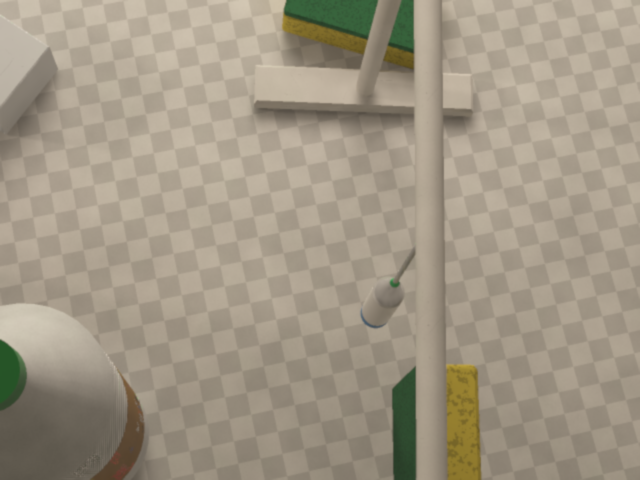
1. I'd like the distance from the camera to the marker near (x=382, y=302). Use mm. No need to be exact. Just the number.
650
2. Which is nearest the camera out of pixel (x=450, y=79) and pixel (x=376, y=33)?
pixel (x=376, y=33)
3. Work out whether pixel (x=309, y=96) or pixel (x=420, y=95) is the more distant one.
pixel (x=309, y=96)
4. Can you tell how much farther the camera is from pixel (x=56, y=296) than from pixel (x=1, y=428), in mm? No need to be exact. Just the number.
295
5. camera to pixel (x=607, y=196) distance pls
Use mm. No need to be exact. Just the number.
831
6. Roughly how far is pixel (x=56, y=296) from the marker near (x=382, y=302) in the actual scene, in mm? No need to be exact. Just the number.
256
